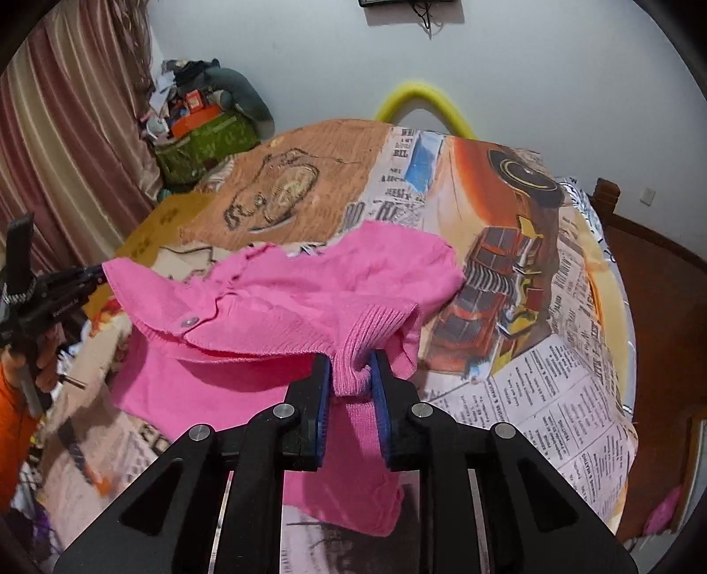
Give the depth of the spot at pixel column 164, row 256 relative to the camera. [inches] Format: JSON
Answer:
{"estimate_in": 18.8}
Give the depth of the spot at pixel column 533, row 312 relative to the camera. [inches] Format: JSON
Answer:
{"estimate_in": 7.3}
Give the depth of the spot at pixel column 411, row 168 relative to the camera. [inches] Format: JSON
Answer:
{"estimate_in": 17.1}
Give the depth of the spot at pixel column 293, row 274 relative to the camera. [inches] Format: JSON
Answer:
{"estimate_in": 11.1}
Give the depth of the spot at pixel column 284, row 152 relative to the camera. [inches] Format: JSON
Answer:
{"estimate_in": 21.3}
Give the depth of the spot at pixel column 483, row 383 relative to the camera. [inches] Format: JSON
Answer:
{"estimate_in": 6.6}
